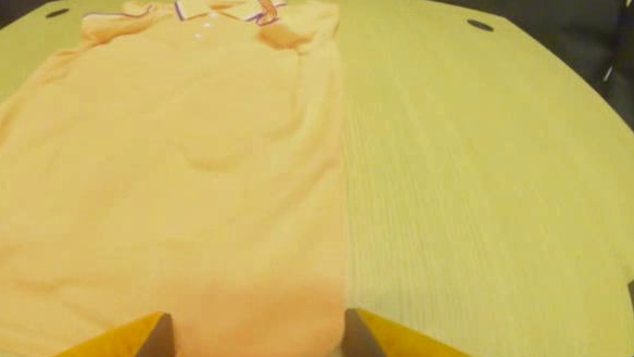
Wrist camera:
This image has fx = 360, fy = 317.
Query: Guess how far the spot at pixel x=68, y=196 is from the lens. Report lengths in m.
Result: 0.176
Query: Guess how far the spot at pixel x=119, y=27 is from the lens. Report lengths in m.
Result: 0.339
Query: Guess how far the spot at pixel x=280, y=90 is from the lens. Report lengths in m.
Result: 0.292
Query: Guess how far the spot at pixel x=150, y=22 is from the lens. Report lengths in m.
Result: 0.379
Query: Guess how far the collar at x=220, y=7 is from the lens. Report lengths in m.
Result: 0.453
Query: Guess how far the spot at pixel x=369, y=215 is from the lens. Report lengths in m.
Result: 0.201
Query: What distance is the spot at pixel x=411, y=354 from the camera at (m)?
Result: 0.108
